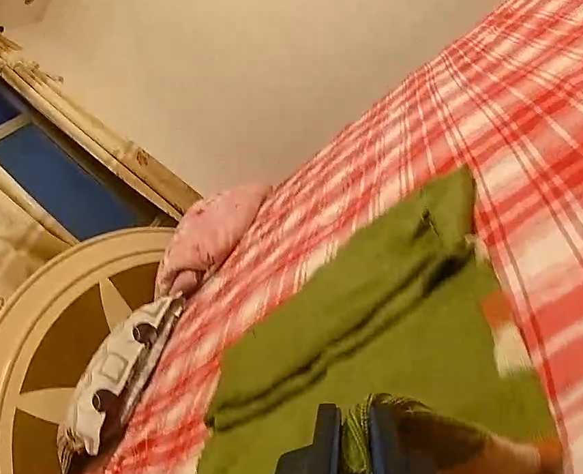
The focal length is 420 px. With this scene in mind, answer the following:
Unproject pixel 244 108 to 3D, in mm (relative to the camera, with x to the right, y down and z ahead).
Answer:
(-266, -698, 2203)

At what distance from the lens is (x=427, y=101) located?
34.94 inches

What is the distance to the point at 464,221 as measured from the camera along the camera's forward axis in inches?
14.62

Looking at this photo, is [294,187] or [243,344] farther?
[294,187]

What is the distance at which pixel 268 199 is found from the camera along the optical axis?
1.63 meters

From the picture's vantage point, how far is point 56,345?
4.104 feet

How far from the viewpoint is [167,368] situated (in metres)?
0.97

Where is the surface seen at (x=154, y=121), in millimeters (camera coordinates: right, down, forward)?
(-792, -676, 2268)

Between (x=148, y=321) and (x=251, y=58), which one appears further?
(x=251, y=58)

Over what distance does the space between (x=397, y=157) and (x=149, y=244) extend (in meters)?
1.39

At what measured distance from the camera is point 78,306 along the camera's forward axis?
1.40 m

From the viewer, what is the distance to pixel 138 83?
2189 millimetres

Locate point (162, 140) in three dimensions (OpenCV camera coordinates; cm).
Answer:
(-74.7, -57.1, 230.7)

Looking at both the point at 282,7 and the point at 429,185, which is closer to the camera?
the point at 429,185

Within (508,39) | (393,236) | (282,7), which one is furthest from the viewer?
(282,7)

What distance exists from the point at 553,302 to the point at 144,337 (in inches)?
44.60

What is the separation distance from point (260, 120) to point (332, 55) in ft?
1.69

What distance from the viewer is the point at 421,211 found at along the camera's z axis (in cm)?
45.1

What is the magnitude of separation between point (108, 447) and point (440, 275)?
0.98 m

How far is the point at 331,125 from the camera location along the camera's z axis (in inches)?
86.70

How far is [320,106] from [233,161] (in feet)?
1.84

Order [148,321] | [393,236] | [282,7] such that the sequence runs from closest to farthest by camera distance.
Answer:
[393,236], [148,321], [282,7]

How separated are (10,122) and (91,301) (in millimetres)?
1142
